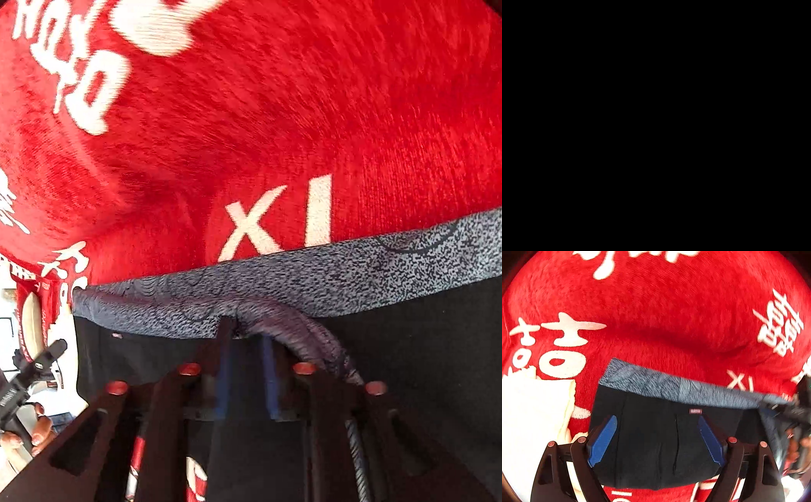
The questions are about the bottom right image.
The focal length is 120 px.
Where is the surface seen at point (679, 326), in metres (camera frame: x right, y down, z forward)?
(0.041, -0.098, 0.197)

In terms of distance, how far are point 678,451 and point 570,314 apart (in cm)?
33.4

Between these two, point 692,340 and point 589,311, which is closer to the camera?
point 589,311

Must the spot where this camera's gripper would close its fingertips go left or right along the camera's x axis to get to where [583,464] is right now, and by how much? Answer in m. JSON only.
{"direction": "left", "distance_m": 0.044}

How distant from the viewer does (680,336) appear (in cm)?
21.8

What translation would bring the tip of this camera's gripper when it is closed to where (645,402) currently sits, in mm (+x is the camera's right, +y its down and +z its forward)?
(-18, 5, 70)

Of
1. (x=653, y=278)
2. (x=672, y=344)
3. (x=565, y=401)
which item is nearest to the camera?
(x=653, y=278)

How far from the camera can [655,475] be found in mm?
156

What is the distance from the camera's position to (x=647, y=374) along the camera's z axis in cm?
21.0

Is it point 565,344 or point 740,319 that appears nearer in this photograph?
point 740,319

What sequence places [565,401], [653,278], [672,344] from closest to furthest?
1. [653,278]
2. [565,401]
3. [672,344]

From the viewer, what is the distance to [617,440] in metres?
0.168

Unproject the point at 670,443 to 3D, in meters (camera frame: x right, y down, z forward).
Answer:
(0.024, 0.110, 0.184)

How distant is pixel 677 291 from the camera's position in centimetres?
14.4

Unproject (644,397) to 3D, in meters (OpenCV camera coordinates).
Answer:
(-0.021, 0.031, 0.202)

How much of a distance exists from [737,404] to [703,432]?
197 millimetres

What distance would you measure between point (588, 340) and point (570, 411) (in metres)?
0.159

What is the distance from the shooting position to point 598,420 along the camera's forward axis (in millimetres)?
172

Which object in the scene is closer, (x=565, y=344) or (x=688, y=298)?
(x=688, y=298)

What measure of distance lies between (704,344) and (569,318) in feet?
0.953

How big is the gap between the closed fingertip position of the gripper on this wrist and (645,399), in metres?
0.074

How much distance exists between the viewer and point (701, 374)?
26.5 cm

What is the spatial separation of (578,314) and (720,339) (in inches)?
11.40

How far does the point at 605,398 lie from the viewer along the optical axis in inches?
7.46

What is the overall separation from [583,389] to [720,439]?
0.228m

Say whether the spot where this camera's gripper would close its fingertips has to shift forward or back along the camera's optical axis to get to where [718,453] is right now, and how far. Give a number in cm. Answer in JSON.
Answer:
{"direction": "back", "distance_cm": 6.5}

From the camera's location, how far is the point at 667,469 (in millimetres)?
163
